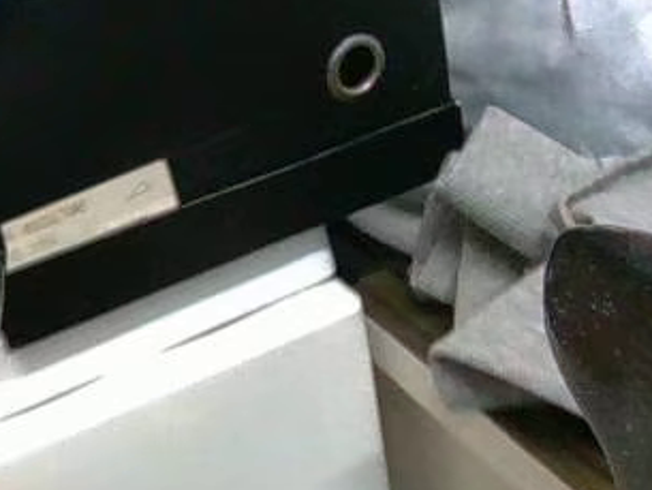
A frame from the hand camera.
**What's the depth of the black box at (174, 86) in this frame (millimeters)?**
The black box at (174, 86) has a depth from the camera of 297 mm.

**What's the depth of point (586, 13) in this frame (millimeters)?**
Point (586, 13) has a depth from the camera of 398 mm.

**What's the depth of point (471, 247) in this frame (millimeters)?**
Point (471, 247) has a depth from the camera of 345 mm.

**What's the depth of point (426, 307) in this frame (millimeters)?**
Point (426, 307) has a depth from the camera of 382 mm.

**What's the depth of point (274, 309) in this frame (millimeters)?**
Point (274, 309) has a depth from the camera of 356 mm.

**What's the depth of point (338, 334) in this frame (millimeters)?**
Point (338, 334) has a depth from the camera of 369 mm.

